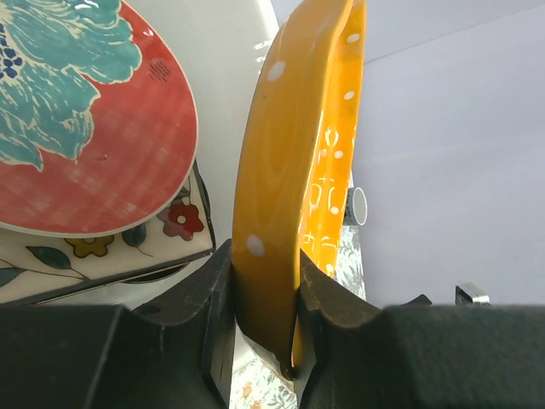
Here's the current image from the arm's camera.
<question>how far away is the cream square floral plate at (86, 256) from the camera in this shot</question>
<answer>240mm</answer>
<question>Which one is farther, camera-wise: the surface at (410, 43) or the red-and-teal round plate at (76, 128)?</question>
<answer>The surface at (410, 43)</answer>
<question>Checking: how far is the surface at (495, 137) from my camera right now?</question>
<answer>676mm</answer>
